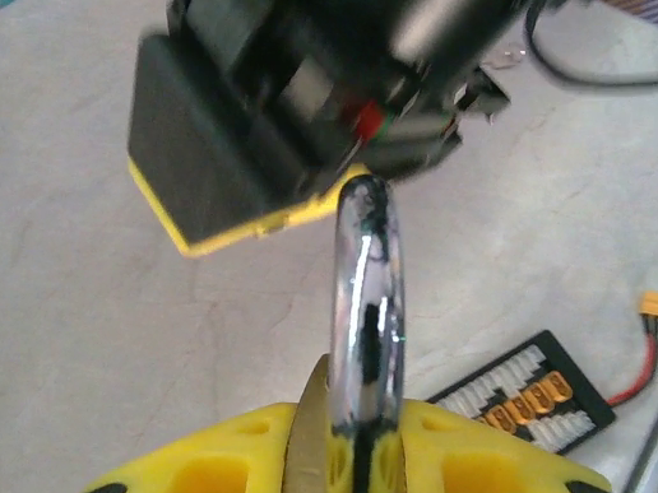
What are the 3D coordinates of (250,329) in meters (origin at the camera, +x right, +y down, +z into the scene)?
(-0.055, 0.058, 0.354)

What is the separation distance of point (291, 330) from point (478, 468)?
0.941ft

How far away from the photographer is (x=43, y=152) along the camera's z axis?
1.436 feet

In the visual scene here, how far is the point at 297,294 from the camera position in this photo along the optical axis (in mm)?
364

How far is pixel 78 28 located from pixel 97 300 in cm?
31.5

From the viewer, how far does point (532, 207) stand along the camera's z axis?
15.39 inches

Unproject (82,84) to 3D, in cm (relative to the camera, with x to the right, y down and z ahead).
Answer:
(-23.4, -15.4, 47.6)

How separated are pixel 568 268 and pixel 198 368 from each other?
0.274 m

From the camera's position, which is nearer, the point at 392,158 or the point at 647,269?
the point at 392,158

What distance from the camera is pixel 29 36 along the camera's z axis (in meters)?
0.513

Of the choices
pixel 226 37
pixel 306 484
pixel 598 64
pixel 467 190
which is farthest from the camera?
pixel 598 64

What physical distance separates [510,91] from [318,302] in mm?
267

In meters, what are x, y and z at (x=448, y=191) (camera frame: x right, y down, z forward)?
(0.096, -0.044, 0.401)

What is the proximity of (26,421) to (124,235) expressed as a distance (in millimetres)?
144

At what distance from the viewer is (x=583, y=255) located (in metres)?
0.369

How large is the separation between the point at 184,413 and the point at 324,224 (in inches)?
6.58

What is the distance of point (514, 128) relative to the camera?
42.9cm

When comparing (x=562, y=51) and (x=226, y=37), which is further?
(x=562, y=51)

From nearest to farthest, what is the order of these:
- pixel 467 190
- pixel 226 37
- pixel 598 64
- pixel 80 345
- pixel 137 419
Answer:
pixel 226 37 < pixel 137 419 < pixel 80 345 < pixel 467 190 < pixel 598 64

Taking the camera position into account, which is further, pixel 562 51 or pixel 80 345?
pixel 562 51

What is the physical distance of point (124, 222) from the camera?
400 mm

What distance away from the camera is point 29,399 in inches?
13.27

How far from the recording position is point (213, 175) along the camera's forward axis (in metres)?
0.122
